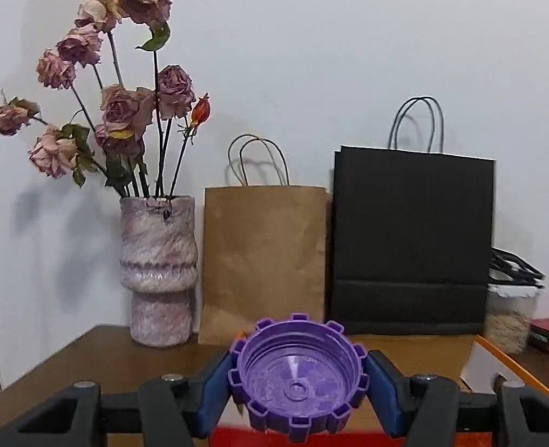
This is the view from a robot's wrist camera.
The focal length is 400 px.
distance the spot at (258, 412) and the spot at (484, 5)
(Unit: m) 0.845
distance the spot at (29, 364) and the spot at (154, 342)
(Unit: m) 0.425
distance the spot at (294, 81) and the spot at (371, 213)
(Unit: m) 0.283
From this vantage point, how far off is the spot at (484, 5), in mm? 649
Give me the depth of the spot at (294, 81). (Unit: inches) 27.2
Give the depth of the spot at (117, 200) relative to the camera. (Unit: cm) 73.1
